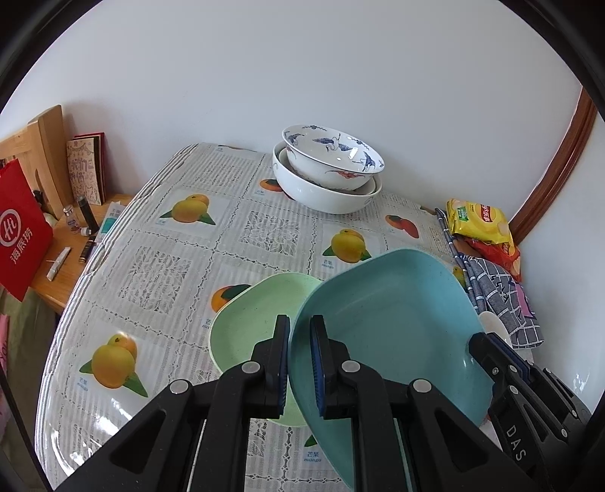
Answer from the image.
Where in the image can you see a blue plate?
Answer:
(389, 322)
In terms of depth, which comes first from the camera: the spot at (466, 383) or the spot at (119, 296)?
Answer:
the spot at (466, 383)
Do you have the green plate in sight?
Answer:
yes
What's the z-distance of the spot at (446, 312) from the camera, in inches? Write numbers in words.
Answer:
six inches
